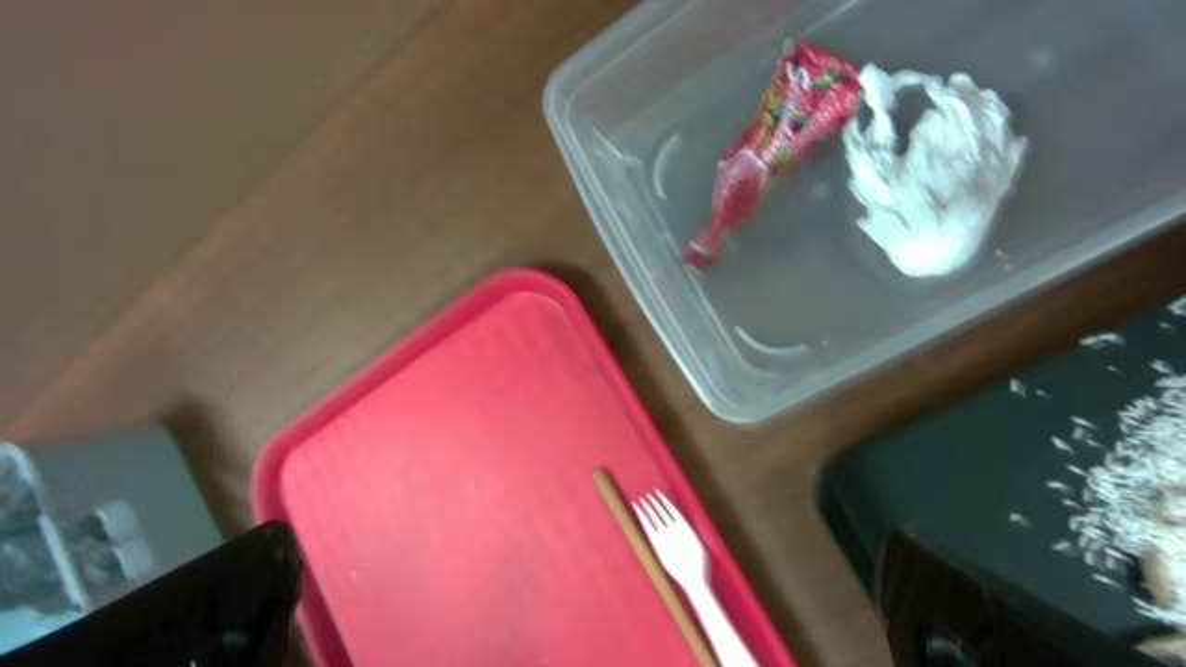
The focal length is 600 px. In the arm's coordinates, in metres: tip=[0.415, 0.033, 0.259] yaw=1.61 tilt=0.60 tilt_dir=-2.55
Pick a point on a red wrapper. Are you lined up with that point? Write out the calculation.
Red wrapper: pixel (808, 104)
Spot straight below the gripper: (743, 425)
Error right in the image ~ 0.038 m
Error up in the image ~ 0.176 m
Image right, in the arm's axes = (cos(yaw), sin(yaw)) = (cos(1.61), sin(1.61)) = (-0.039, 0.999)
Image up, in the arm's axes = (-sin(yaw), cos(yaw)) = (-0.999, -0.039)
Move = error right * image right + error up * image up = 0.038 * (-0.039, 0.999) + 0.176 * (-0.999, -0.039) = (-0.177, 0.031) m
Target = tip + move = (0.415, 0.033) + (-0.177, 0.031) = (0.238, 0.064) m
Distance to move = sqrt((-0.177)**2 + 0.031**2) = 0.180 m
Lined up (within 0.02 m)? 0.180 >= 0.02, so no
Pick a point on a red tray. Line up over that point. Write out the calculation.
Red tray: pixel (427, 478)
Spot straight below the gripper: (743, 425)
Error right in the image ~ -0.214 m
Error up in the image ~ -0.045 m
Image right, in the arm's axes = (cos(yaw), sin(yaw)) = (cos(1.61), sin(1.61)) = (-0.039, 0.999)
Image up, in the arm's axes = (-sin(yaw), cos(yaw)) = (-0.999, -0.039)
Move = error right * image right + error up * image up = -0.214 * (-0.039, 0.999) + (-0.045) * (-0.999, -0.039) = (0.053, -0.212) m
Target = tip + move = (0.415, 0.033) + (0.053, -0.212) = (0.468, -0.179) m
Distance to move = sqrt(0.053**2 + (-0.212)**2) = 0.219 m
Lined up to begin with (within 0.02 m)? 0.219 >= 0.02, so no
